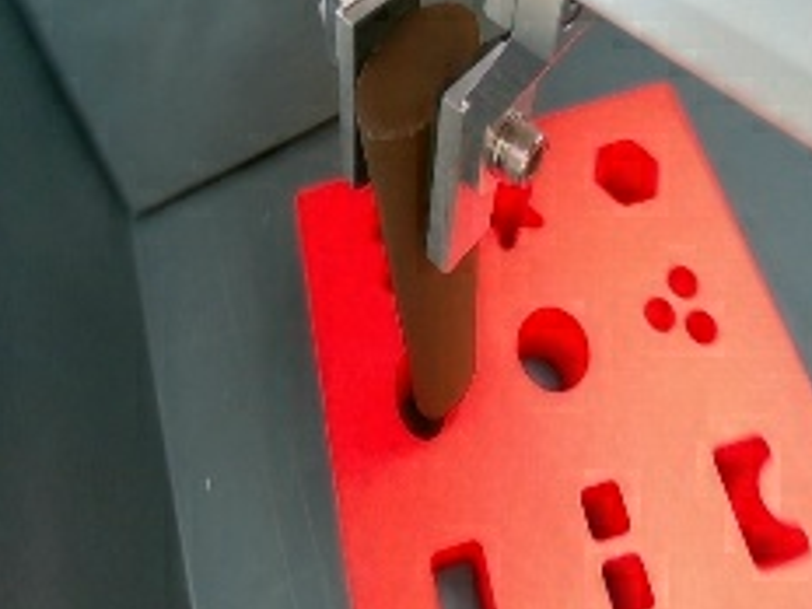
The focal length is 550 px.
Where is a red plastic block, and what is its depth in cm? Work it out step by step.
Position in the image: (635, 351)
Opposite edges: (338, 491), (795, 357)
Apparent size = sqrt((795 - 338)^2 + (491 - 357)^2) = 476 px
True size: about 22.6 cm
Distance from the camera = focal length * true size / apparent size = 550 * 22.6 / 476 = 26.1 cm
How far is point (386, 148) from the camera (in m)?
0.120
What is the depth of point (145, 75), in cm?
36.1
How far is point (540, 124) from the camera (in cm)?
32.5
